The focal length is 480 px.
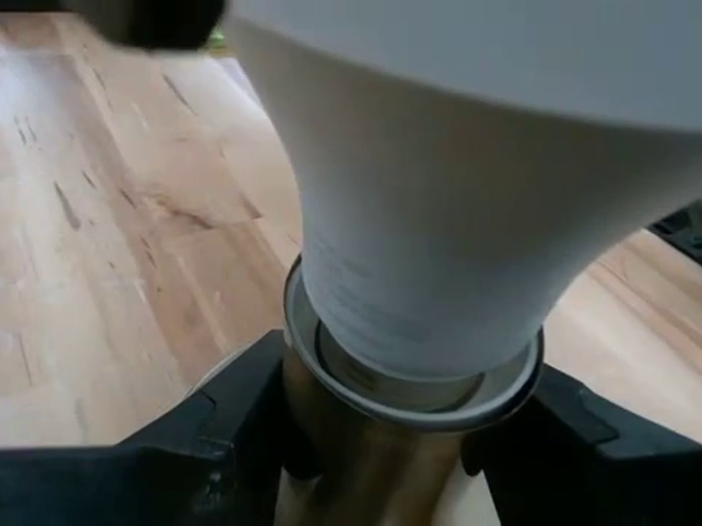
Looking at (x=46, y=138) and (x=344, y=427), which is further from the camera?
(x=46, y=138)

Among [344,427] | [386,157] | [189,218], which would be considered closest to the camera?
[386,157]

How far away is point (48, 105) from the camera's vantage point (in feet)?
0.708

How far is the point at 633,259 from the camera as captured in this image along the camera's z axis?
0.229 meters

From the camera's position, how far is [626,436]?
5.9cm

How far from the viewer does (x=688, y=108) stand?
0.037m

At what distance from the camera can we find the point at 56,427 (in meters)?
0.111

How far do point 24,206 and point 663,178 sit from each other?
188 millimetres

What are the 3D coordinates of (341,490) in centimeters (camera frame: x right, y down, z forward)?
(-0.2, 3.9, 8.1)

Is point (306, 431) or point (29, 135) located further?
point (29, 135)

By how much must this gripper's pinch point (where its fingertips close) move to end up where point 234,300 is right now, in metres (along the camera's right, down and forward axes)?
(-0.046, -0.008, 0.044)

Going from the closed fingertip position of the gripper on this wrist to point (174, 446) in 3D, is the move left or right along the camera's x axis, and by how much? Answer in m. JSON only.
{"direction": "left", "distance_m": 0.028}

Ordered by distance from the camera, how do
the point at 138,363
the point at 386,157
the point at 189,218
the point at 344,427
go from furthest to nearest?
the point at 189,218
the point at 138,363
the point at 344,427
the point at 386,157

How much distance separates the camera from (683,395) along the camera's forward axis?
0.172 metres

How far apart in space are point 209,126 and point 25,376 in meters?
0.148

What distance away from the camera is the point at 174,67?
0.271 meters

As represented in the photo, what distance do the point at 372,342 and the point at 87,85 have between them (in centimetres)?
24.2

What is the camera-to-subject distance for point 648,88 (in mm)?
37

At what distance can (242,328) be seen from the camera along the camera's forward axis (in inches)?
5.72

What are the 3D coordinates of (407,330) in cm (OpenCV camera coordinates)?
(0.7, 0.9, 6.2)

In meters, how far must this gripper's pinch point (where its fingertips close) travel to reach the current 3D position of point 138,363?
0.070

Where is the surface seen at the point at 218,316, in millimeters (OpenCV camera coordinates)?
(-41, 17, 147)

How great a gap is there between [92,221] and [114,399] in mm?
75

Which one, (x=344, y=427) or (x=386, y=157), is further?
(x=344, y=427)

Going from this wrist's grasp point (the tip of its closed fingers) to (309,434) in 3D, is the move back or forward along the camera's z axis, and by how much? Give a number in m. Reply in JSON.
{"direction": "back", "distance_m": 0.030}

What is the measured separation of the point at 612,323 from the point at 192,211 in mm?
174

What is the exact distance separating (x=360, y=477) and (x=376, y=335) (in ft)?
0.094
